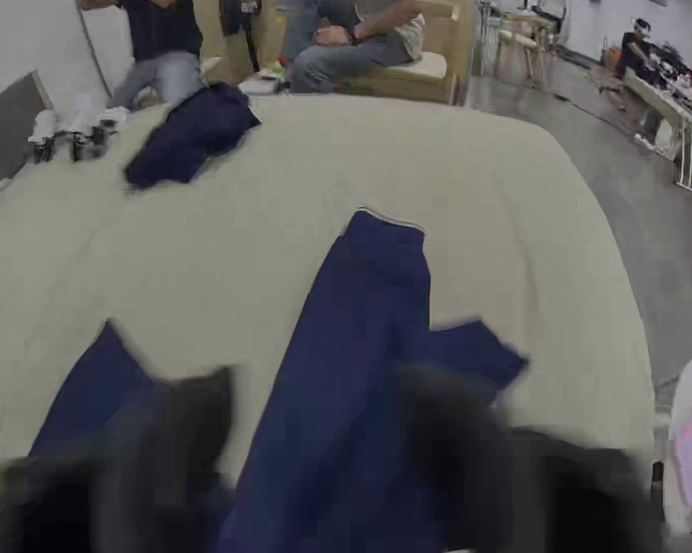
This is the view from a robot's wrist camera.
Input: Estimate the distance between the camera and the spot at column 278, row 349. Reply in plain English.
Output: It's 28.0 centimeters away.
Input: Taking the spot at column 302, row 269 as the reference, how far behind it is the spot at column 266, row 193 in depth? Reply in plain English.
Output: Just about 8.2 centimeters.
Input: Please tell me the depth of the spot at column 560, row 321 as seen from the camera. Reply in plain English.
Output: Around 28.6 centimeters.
Input: I need to know if the spot at column 110, row 372 is closer than 10 centimeters to the camera. Write 1 for yes and 0 for no.
Output: 0
Input: camera to the spot at column 265, row 233 longer than camera to the spot at column 503, row 86? Write 1 for yes and 0 for no.
Output: 0
Input: If I drew a straight line from the spot at column 278, row 349 to the spot at column 560, row 321, how long would it be? Reply in plain English.
Output: Just about 32.2 centimeters.
